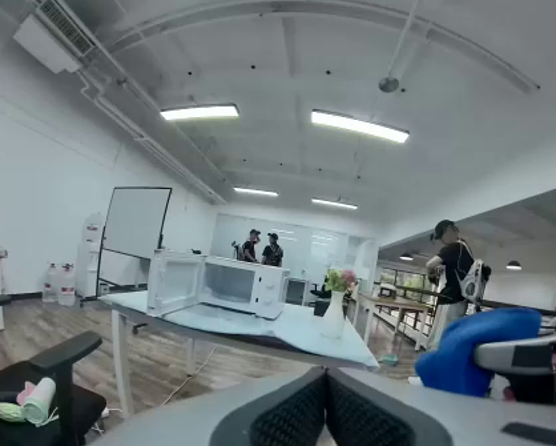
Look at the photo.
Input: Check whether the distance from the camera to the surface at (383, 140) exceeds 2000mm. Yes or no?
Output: Yes
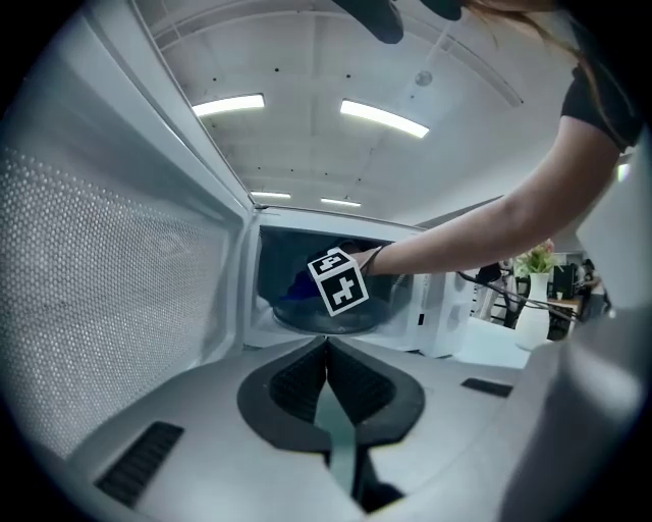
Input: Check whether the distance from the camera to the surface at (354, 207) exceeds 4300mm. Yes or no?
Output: Yes
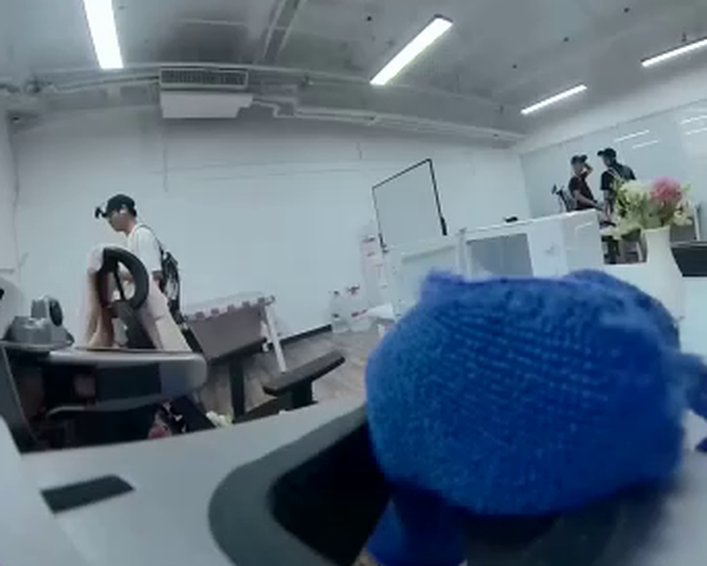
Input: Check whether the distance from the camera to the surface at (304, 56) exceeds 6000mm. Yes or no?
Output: No
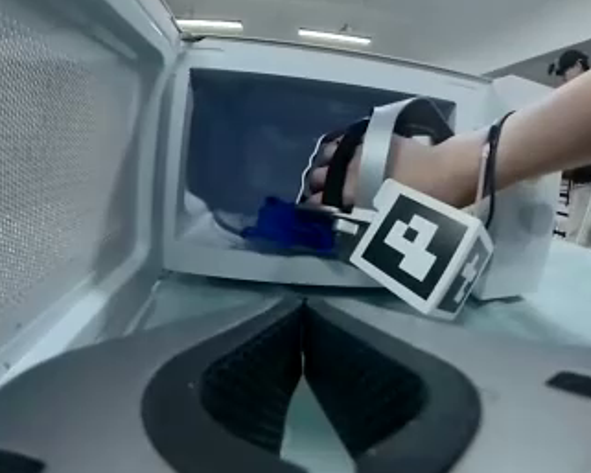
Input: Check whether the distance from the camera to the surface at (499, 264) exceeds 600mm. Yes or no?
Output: No
